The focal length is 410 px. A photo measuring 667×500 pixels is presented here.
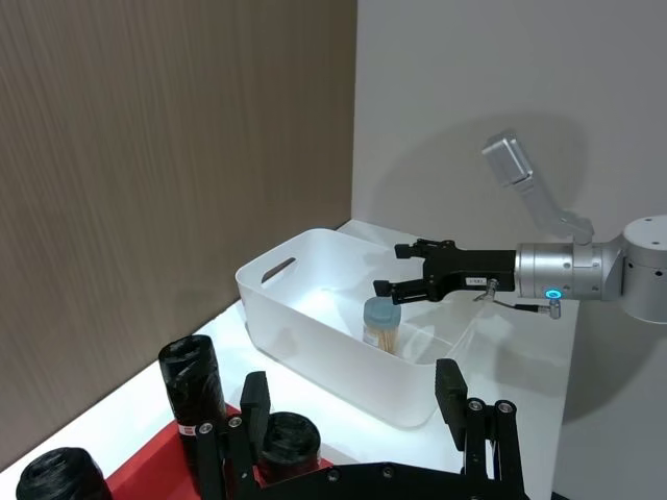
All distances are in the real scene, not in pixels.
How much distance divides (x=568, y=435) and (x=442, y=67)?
0.824 meters

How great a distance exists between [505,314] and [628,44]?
435 mm

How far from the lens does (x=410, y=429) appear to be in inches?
18.58

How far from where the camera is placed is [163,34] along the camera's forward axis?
1.505 feet

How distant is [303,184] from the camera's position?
30.54 inches

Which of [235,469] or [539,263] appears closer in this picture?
[235,469]

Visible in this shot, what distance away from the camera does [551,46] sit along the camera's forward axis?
0.637 m

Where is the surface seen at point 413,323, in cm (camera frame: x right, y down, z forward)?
(11.9, 12.1, 62.9)

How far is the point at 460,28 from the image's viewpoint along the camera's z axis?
696mm

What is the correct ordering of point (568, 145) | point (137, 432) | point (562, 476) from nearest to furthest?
point (137, 432) → point (568, 145) → point (562, 476)

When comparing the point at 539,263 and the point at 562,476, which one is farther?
the point at 562,476

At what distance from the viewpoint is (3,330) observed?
398 millimetres

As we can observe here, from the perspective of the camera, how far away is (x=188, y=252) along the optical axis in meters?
0.575

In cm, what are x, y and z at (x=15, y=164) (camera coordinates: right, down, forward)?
(-29.2, -7.3, 37.1)

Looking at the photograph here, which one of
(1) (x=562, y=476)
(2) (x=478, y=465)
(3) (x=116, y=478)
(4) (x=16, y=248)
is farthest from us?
(1) (x=562, y=476)

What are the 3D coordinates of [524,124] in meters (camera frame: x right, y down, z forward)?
(0.326, -0.206, 0.701)

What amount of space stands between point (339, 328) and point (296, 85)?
404 millimetres

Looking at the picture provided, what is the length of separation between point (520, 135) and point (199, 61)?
53.4cm

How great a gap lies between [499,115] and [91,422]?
2.511 feet

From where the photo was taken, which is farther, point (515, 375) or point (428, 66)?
point (428, 66)

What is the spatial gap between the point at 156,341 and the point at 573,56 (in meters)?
0.751

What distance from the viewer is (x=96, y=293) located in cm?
47.2

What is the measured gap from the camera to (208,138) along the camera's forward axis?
55.5cm
